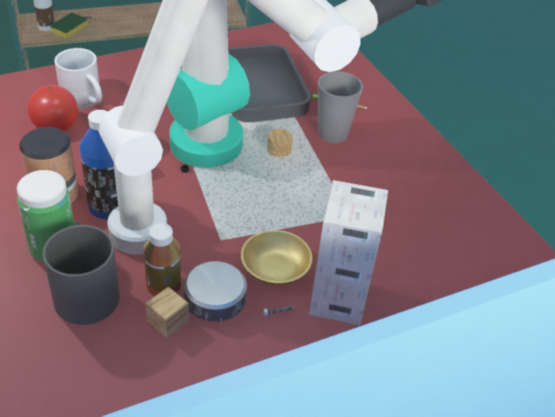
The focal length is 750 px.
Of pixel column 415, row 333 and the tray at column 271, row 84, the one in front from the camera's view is pixel column 415, row 333.
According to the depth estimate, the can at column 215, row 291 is 1000 mm from the camera.
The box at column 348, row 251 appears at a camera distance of 930 mm.
